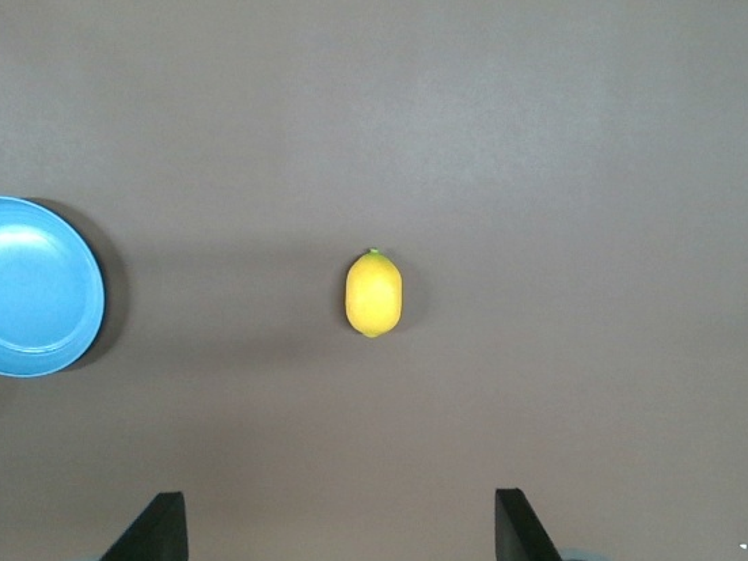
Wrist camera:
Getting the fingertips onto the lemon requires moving 13 millimetres right, 39 millimetres up and 370 millimetres forward.
